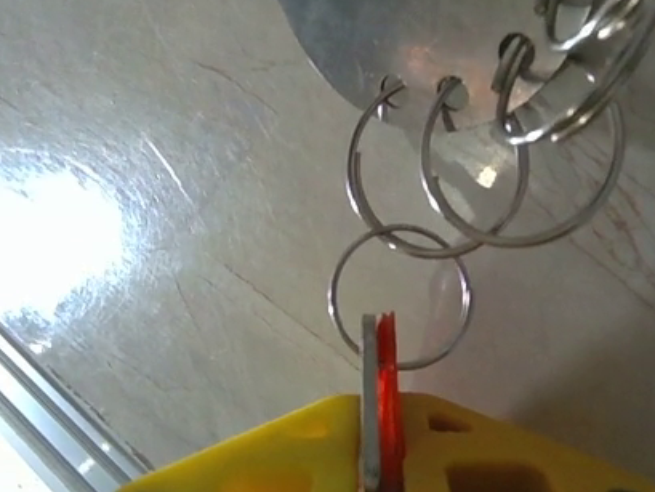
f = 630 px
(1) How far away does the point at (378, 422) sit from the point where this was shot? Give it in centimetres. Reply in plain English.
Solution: Somewhere near 7.7 cm.
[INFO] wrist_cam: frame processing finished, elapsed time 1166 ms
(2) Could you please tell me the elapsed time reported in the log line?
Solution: The reported elapsed time is 1166 ms.
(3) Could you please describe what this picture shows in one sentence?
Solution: A yellow gripper with a grey and a red fingertip is at a thin metal ring, near several other rings attached through holes in a shiny metal piece, all over a scratched, glossy surface.
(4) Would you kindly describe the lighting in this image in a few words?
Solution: Bright glare on the left, dimmer elsewhere.
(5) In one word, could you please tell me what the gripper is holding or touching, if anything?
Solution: Ring
